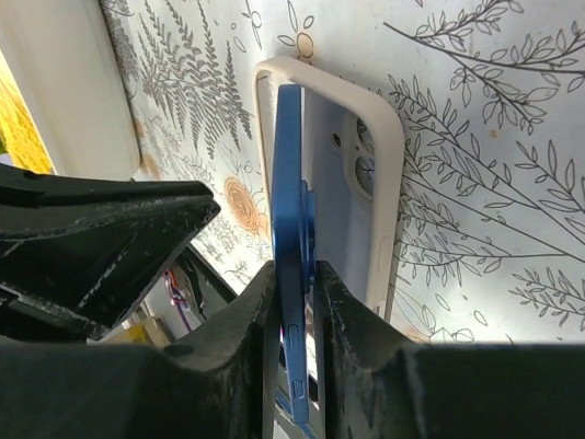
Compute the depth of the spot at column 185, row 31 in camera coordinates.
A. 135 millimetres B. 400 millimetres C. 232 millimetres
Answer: C. 232 millimetres
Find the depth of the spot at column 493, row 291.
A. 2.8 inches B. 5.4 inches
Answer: B. 5.4 inches
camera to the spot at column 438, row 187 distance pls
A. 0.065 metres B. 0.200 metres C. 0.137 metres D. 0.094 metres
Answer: C. 0.137 metres
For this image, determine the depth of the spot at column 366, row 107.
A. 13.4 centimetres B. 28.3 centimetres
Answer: A. 13.4 centimetres
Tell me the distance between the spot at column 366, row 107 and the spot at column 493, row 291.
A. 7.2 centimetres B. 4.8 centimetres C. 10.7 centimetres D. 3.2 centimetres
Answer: A. 7.2 centimetres
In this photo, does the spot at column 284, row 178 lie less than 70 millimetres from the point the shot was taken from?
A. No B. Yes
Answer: A. No
